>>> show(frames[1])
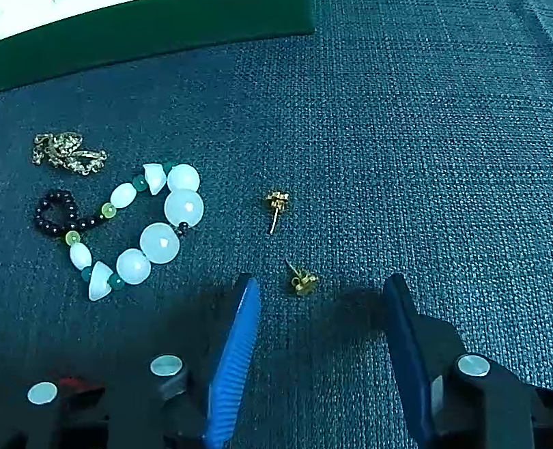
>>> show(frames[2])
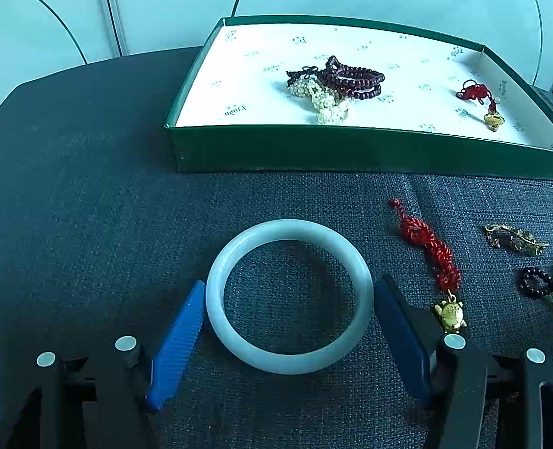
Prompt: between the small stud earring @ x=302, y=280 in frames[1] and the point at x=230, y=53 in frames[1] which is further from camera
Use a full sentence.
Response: Of the two, the small stud earring @ x=302, y=280 in frames[1] and the point at x=230, y=53 in frames[1], the farther is the point at x=230, y=53 in frames[1].

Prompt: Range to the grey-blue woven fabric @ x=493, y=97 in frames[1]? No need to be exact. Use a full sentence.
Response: Along the camera's viewing axis, the grey-blue woven fabric @ x=493, y=97 in frames[1] is 16 centimeters out.

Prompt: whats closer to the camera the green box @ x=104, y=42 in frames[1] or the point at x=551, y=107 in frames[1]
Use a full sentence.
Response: Between the green box @ x=104, y=42 in frames[1] and the point at x=551, y=107 in frames[1], the one that comes first in depth is the point at x=551, y=107 in frames[1].

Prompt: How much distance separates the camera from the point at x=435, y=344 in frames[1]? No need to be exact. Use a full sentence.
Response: The camera is separated from the point at x=435, y=344 in frames[1] by 8 centimeters.

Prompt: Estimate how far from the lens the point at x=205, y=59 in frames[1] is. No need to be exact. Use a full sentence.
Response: Judging by eye, the point at x=205, y=59 in frames[1] is 19 centimeters from the camera.

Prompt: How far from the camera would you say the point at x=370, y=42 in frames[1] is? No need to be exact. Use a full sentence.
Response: The point at x=370, y=42 in frames[1] appears at a camera distance of 18 centimeters.

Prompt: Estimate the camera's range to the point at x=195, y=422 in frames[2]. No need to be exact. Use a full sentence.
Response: In camera coordinates, the point at x=195, y=422 in frames[2] has a depth of 10 centimeters.

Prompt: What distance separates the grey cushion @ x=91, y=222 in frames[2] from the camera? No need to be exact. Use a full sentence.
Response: The camera's distance to the grey cushion @ x=91, y=222 in frames[2] comes out to 16 centimeters.

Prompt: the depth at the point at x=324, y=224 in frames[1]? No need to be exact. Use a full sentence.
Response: From where the picture was taken, the point at x=324, y=224 in frames[1] is about 15 centimeters away.

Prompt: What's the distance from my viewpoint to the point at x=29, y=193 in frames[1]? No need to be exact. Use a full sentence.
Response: The distance between the lens and the point at x=29, y=193 in frames[1] is 17 centimeters.

